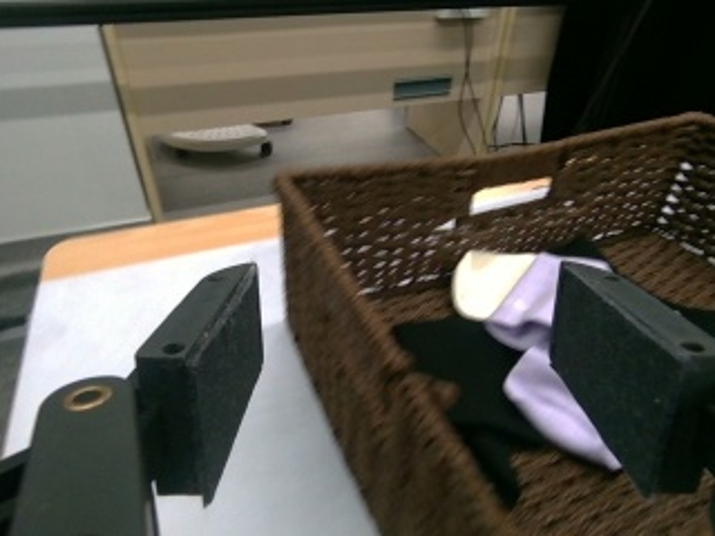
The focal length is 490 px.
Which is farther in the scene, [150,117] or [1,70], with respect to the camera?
[150,117]

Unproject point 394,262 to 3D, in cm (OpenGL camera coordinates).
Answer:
(2.8, 0.4, -37.7)

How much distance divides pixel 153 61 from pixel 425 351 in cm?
128.7

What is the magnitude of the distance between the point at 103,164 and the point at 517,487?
143.2 cm

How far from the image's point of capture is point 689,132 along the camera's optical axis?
422 millimetres

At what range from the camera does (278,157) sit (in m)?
2.06

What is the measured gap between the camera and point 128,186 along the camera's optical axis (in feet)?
4.68

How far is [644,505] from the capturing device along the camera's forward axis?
0.848 feet

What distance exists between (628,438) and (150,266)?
0.41m

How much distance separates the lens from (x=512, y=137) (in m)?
2.04

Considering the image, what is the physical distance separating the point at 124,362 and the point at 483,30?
1.59 metres

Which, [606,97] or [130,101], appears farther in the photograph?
[606,97]

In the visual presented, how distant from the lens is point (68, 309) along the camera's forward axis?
0.37 meters

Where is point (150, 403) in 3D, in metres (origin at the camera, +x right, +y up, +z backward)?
(-0.030, -0.020, -0.069)

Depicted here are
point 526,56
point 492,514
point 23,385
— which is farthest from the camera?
point 526,56

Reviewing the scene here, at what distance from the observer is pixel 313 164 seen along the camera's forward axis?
6.603ft

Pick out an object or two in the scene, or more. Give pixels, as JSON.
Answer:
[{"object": "lilac cloth", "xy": [541, 358]}]

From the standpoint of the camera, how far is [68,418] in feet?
0.20
